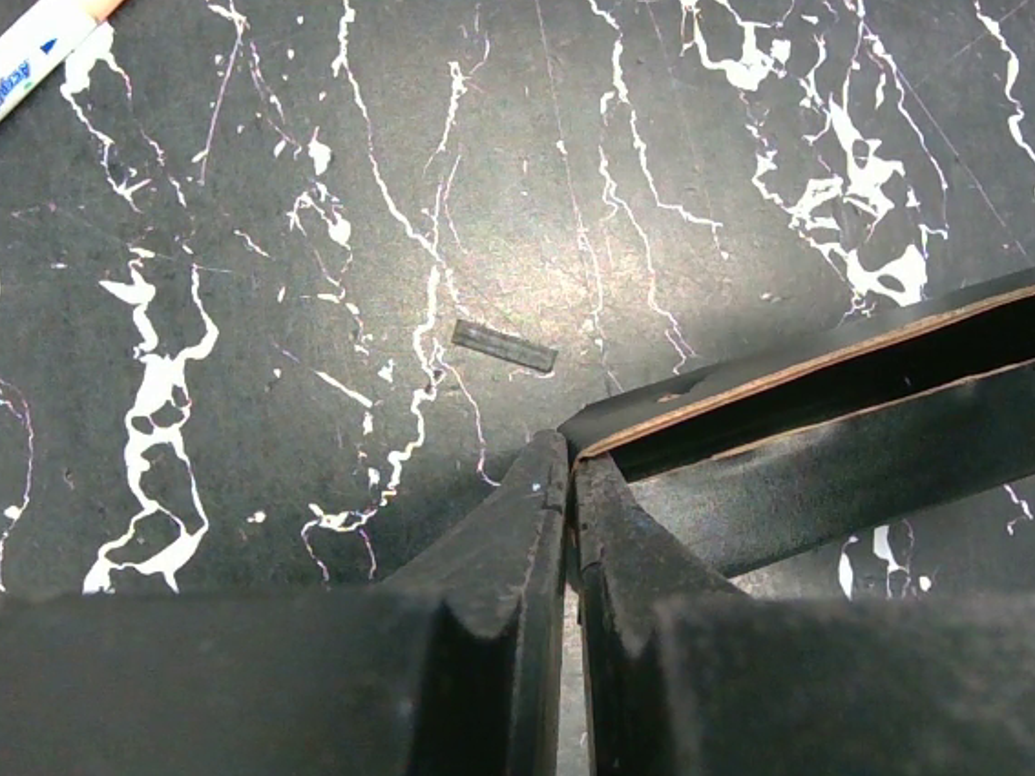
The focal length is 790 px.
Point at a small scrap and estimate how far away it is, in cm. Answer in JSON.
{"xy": [475, 336], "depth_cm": 22.6}
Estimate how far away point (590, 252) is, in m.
0.234
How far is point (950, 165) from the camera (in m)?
0.257
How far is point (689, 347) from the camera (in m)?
0.237
